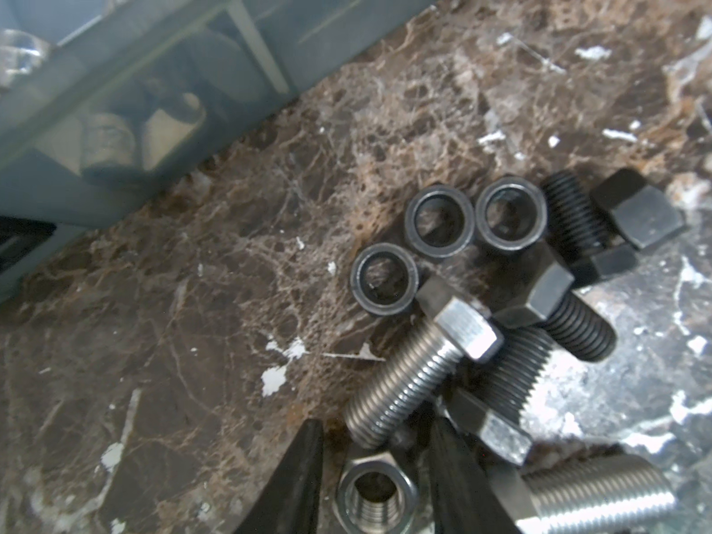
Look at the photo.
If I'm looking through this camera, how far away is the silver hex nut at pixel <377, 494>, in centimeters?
9.7 centimeters

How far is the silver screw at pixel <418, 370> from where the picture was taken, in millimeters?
81 millimeters

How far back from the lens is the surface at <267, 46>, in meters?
0.076 meters

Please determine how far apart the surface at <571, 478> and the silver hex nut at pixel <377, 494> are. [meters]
0.057 meters

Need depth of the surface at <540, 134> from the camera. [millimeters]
95 millimeters

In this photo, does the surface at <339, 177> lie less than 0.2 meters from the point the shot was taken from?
yes

